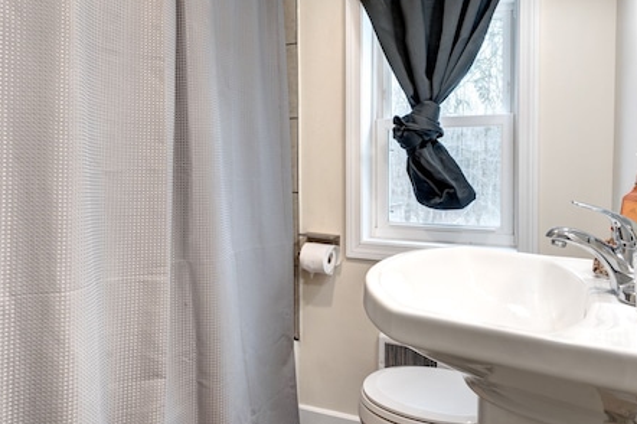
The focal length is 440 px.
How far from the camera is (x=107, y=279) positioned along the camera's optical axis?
1.12 meters

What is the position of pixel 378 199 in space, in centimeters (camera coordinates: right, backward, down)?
(27, -198, -6)

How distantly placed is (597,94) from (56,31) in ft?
5.47

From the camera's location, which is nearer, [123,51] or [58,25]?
[58,25]

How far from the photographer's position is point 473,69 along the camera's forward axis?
1.82 metres

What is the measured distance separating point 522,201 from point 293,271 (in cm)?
97

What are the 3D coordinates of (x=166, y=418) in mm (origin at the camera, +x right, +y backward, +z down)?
(-430, -1294, 578)

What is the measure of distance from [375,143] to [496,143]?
1.64ft

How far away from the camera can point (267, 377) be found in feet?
5.87

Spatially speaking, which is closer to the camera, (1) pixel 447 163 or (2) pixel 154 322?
(2) pixel 154 322

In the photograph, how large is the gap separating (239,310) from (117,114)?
817 millimetres

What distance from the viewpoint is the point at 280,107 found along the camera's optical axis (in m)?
1.83

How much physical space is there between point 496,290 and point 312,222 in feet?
3.38

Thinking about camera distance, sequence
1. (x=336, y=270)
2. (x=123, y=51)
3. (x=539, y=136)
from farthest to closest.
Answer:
(x=336, y=270) → (x=539, y=136) → (x=123, y=51)

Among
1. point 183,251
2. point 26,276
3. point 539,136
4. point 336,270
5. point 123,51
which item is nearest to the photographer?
point 26,276

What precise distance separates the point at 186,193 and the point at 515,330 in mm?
1024

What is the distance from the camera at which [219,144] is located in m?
1.43

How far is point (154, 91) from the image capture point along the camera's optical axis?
119 centimetres

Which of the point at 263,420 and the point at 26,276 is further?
the point at 263,420

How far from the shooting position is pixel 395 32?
1749 mm

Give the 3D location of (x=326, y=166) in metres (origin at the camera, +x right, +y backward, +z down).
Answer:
(0.03, -1.97, -0.21)

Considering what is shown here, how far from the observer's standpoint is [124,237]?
115 cm

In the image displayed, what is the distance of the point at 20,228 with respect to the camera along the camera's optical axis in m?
0.90
